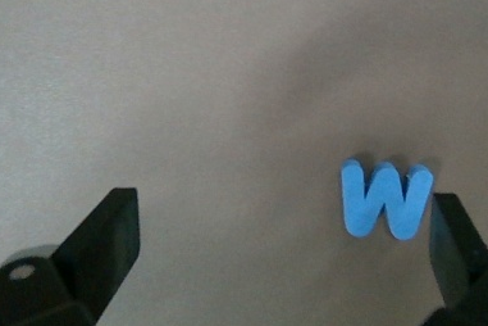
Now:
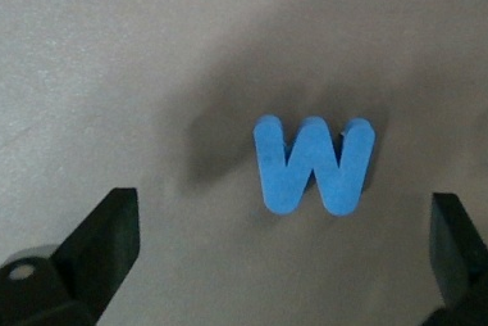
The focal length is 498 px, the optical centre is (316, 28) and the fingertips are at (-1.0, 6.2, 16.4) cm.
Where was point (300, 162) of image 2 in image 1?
[375, 197]
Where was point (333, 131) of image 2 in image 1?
[401, 174]
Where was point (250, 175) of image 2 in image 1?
[336, 206]
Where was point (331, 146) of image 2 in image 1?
[399, 186]
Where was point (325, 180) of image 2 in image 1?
[393, 211]
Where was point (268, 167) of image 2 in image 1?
[350, 200]
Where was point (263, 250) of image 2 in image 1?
[340, 266]
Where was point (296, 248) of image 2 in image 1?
[366, 265]
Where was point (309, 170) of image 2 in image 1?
[381, 203]
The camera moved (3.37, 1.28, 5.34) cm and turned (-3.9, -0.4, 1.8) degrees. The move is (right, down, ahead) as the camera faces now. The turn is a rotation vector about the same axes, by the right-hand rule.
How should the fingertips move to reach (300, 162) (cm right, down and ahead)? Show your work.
In image 1: (375, 197)
Lens distortion: small
Without the rotation = (375, 197) rotated by (3.9, 0.4, -1.8) degrees = (382, 158)
Parallax in x = 382 - 300 = 82 px
Pixels from centre = 382 - 316 = 66 px
Depth = (focal length * move right - pixels from centre * move ahead) / parallax = (498 * 3.37 - 66 * 5.34) / 82 = (1678.26 - 352.44) / 82 = 1325.82 / 82 = 16.2 cm
Right of the camera = (x - centre x) * depth / focal length = (300 - 316) * 16.2 / 498 = -0.5 cm
Down from the camera = (y - centre y) * depth / focal length = (162 - 28) * 16.2 / 498 = 4.4 cm
Offset = (right, down, depth) - fingertips = (-0.5, 4.4, 16.2) - (-1.0, 6.2, 16.4) = (0.5, -1.8, -0.2) cm
Between the fingers? no
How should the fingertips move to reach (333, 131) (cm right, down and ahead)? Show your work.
In image 1: (401, 174)
Lens distortion: small
Without the rotation = (401, 174) rotated by (3.9, 0.4, -1.8) degrees = (407, 135)
Parallax in x = 407 - 333 = 74 px
Pixels from centre = 407 - 316 = 91 px
Depth = (focal length * move right - pixels from centre * move ahead) / parallax = (498 * 3.37 - 91 * 5.34) / 74 = (1678.26 - 485.94) / 74 = 1192.32 / 74 = 16.1 cm
Right of the camera = (x - centre x) * depth / focal length = (333 - 316) * 16.1 / 498 = 0.5 cm
Down from the camera = (y - centre y) * depth / focal length = (131 - 28) * 16.1 / 498 = 3.3 cm
Offset = (right, down, depth) - fingertips = (0.5, 3.3, 16.1) - (-1.0, 6.2, 16.4) = (1.5, -2.9, -0.3) cm
Between the fingers? no
